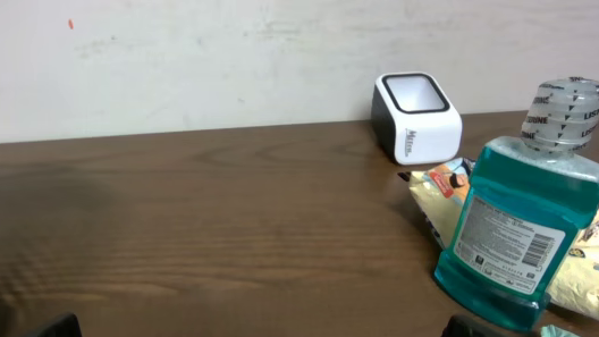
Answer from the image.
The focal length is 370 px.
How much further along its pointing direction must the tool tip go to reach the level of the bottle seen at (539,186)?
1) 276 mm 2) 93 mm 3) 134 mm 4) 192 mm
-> 3)
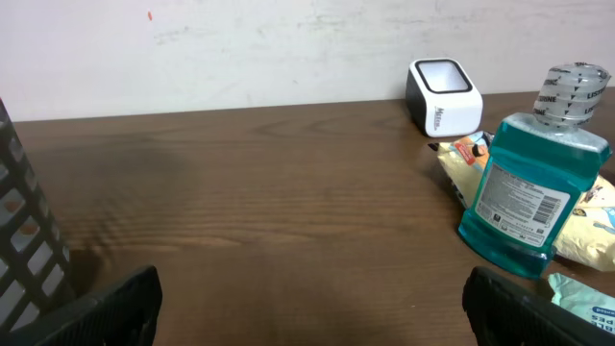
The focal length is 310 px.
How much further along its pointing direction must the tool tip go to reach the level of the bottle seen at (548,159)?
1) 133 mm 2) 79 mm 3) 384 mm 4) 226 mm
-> 1)
